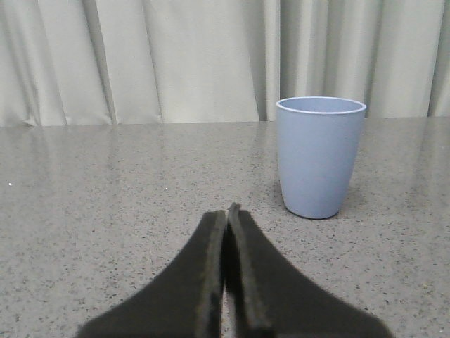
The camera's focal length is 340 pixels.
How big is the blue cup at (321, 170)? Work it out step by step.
Real size ≈ 12.1 cm
Edges: (321, 96), (321, 218)
Size in the image = 218 − 96 = 122 px
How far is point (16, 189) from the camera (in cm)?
40.1
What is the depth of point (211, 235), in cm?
10.0
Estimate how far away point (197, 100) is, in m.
0.672
